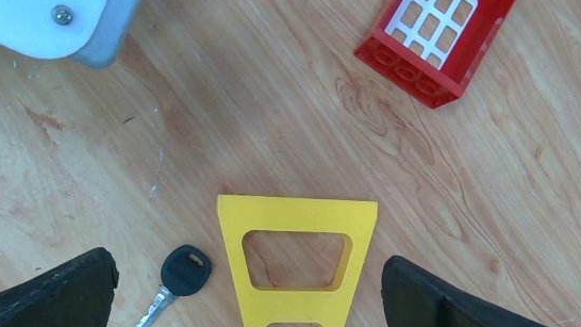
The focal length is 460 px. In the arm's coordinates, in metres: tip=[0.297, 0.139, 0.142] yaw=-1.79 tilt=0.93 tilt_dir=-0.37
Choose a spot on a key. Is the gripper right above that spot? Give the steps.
Key: at (185, 272)
Where the gripper would land: (217, 244)
Gap right in the image ≈ -0.019 m
Gap up in the image ≈ -0.016 m
Image right, in the arm's axes = (cos(yaw), sin(yaw)) = (cos(-1.79), sin(-1.79)) = (-0.217, -0.976)
Image up, in the arm's axes = (-sin(yaw), cos(yaw)) = (0.976, -0.217)
Move = gap right · image right + gap up · image up = -0.019 · (-0.217, -0.976) + (-0.016) · (0.976, -0.217) = (-0.011, 0.022) m
Target = tip + move = (0.297, 0.139) + (-0.011, 0.022) = (0.286, 0.161) m
Distance to move = √((-0.011)² + 0.022²) = 0.025 m
Lined up (within 0.02 m)? 0.025 ≥ 0.02, so no
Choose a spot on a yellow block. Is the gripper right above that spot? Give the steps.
Yellow block: at (248, 213)
Where the gripper would land: (217, 244)
Gap right in the image ≈ 0.016 m
Gap up in the image ≈ 0.018 m
Image right, in the arm's axes = (cos(yaw), sin(yaw)) = (cos(-1.79), sin(-1.79)) = (-0.217, -0.976)
Image up, in the arm's axes = (-sin(yaw), cos(yaw)) = (0.976, -0.217)
Move = gap right · image right + gap up · image up = 0.016 · (-0.217, -0.976) + 0.018 · (0.976, -0.217) = (0.014, -0.020) m
Target = tip + move = (0.297, 0.139) + (0.014, -0.020) = (0.311, 0.119) m
Distance to move = √(0.014² + (-0.020)²) = 0.024 m
Lined up (within 0.02 m)? 0.024 ≥ 0.02, so no
